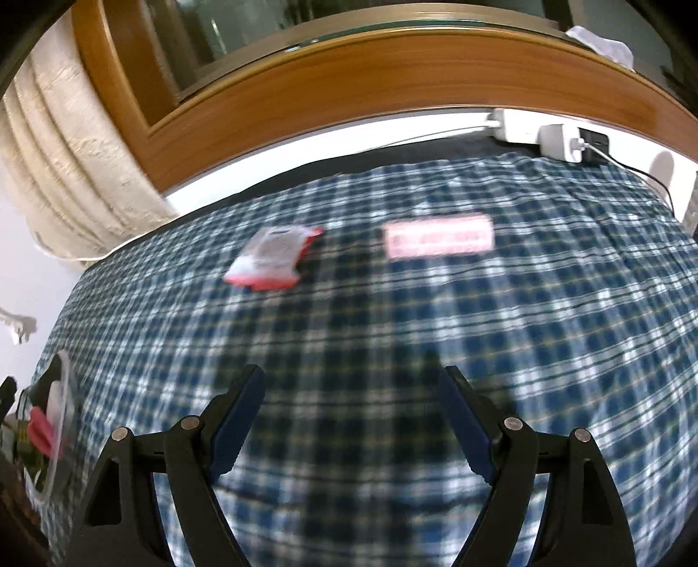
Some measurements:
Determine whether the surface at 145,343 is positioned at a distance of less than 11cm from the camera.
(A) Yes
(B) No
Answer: B
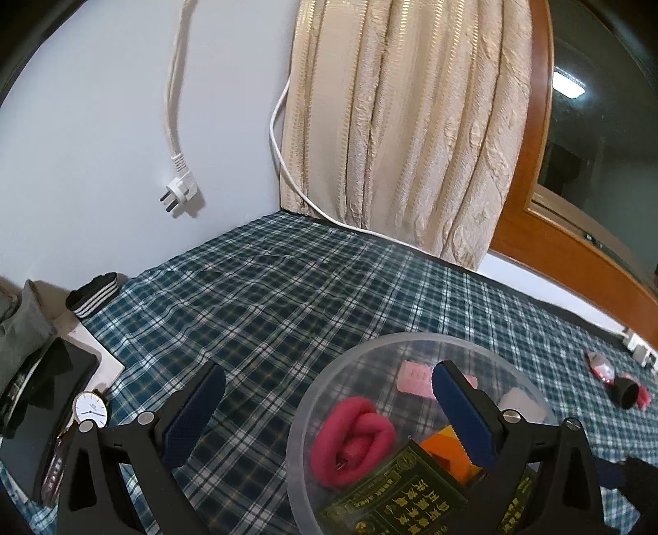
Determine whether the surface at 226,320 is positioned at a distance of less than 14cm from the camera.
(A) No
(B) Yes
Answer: A
